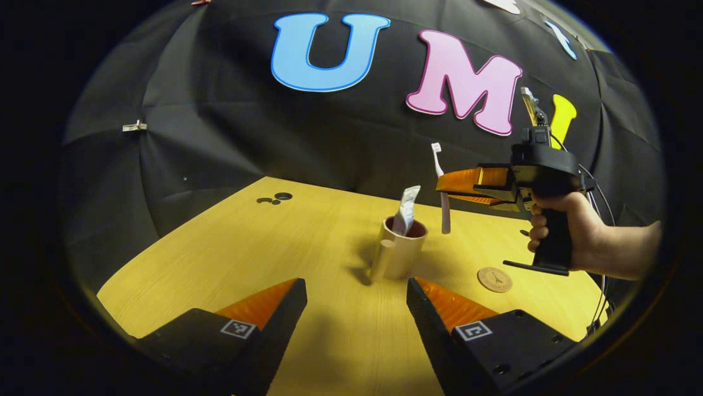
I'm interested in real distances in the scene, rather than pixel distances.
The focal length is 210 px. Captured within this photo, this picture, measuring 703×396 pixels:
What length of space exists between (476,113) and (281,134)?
0.573 m

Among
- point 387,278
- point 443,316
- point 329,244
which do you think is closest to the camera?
point 443,316

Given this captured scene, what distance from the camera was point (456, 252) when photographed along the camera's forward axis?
412 millimetres

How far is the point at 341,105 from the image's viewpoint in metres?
0.489

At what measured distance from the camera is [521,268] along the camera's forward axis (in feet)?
1.096

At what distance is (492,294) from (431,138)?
46.2 cm

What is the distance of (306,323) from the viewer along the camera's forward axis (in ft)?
0.717

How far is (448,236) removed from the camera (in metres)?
0.480

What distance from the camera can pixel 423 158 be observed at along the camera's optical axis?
55.0cm

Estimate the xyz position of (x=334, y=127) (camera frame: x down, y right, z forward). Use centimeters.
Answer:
(-22.2, -4.7, 53.1)

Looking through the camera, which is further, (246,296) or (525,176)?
(246,296)

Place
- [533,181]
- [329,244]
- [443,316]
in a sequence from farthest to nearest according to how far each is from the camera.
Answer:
[329,244] > [533,181] > [443,316]

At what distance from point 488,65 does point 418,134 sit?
335 millimetres

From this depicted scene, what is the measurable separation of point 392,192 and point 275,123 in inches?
17.01

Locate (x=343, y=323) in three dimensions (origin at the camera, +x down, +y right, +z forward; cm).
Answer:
(19.1, -1.3, 22.6)

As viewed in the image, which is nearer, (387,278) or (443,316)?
(443,316)

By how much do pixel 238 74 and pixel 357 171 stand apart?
0.519 metres

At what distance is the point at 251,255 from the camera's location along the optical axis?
12.86 inches

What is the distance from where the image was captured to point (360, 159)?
583 mm

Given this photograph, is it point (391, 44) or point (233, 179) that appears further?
point (233, 179)

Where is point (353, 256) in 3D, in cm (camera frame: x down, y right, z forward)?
(12.6, 0.3, 37.5)

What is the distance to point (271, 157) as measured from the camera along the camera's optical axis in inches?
24.15

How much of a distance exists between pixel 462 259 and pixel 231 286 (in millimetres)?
451
